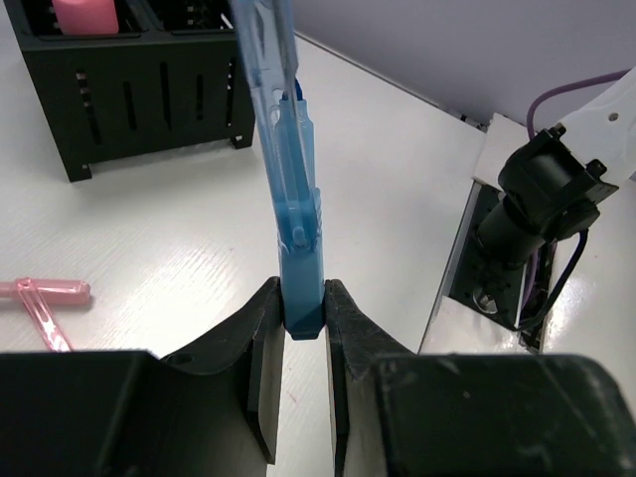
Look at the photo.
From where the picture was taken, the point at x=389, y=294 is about 37.9 centimetres away.
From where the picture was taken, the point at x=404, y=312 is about 37.1 centimetres away.
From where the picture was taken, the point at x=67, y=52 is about 27.4 centimetres away.
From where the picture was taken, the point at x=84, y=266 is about 31.8 centimetres away.
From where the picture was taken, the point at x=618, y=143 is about 29.6 centimetres away.
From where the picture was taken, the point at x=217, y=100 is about 37.3 centimetres away.
